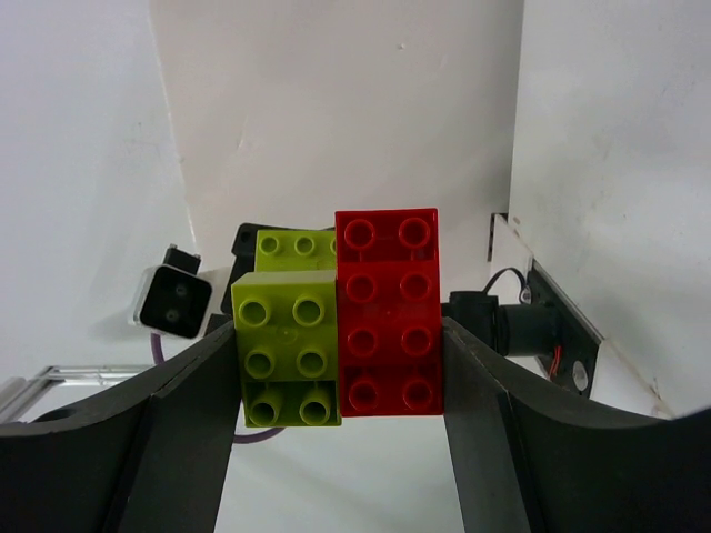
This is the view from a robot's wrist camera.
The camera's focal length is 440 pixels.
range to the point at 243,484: 103.7 centimetres
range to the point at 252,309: 13.2 centimetres
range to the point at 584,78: 42.1 centimetres
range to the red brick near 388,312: 13.1 centimetres
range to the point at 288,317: 13.1 centimetres
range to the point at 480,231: 80.5 centimetres
